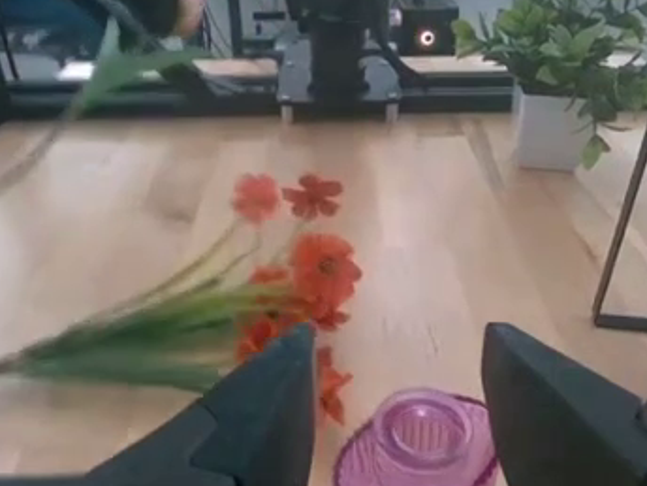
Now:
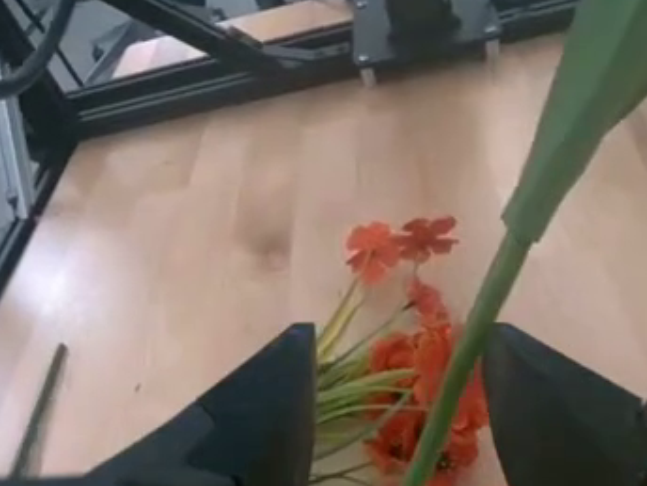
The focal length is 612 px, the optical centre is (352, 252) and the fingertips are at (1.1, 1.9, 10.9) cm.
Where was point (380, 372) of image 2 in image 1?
[256, 286]
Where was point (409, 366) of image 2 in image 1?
[284, 280]
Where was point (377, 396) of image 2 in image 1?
[249, 303]
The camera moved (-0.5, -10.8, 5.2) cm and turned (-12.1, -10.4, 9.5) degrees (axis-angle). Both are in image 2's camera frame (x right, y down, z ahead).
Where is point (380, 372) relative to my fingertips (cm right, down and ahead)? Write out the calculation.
Same point in image 1: (256, 286)
Lens distortion: small
Without the rotation = (256, 286) rotated by (12.1, 10.4, -9.5) degrees = (364, 163)
Parallax in y = 163 − 372 = -209 px
Pixels from centre = 163 − 252 = -89 px
Depth = (focal length × move down − pixels from centre × move ahead) ÷ parallax = (612 × (-10.8) − (-89) × 5.2) ÷ (-209) = (-6609.6 − (-462.8)) ÷ (-209) = -6146.8 ÷ (-209) = 29.4 cm
Right of the camera = (x − centre x) × depth ÷ focal length = (380 − 352) × 29.4 ÷ 612 = 1.3 cm
Down from the camera = (y − centre y) × depth ÷ focal length = (372 − 252) × 29.4 ÷ 612 = 5.8 cm
From the fingertips = (right, down, depth) − fingertips = (1.3, 5.8, 29.4) − (1.1, 1.9, 10.9) = (0.2, 3.9, 18.5) cm
Would the fingertips close on that exact spot? no
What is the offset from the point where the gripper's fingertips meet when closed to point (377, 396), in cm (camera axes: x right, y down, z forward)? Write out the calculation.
Same point in image 1: (249, 303)
Lens distortion: small
Without the rotation = (249, 303) rotated by (12.1, 10.4, -9.5) degrees = (360, 181)
Parallax in y = 181 − 396 = -215 px
Pixels from centre = 181 − 252 = -71 px
Depth = (focal length × move down − pixels from centre × move ahead) ÷ parallax = (612 × (-10.8) − (-71) × 5.2) ÷ (-215) = (-6609.6 − (-369.2)) ÷ (-215) = -6240.4 ÷ (-215) = 29.0 cm
Right of the camera = (x − centre x) × depth ÷ focal length = (377 − 352) × 29.0 ÷ 612 = 1.2 cm
Down from the camera = (y − centre y) × depth ÷ focal length = (396 − 252) × 29.0 ÷ 612 = 6.8 cm
From the fingertips = (right, down, depth) − fingertips = (1.2, 6.8, 29.0) − (1.1, 1.9, 10.9) = (0.1, 4.9, 18.1) cm
Would the fingertips close on that exact spot? no
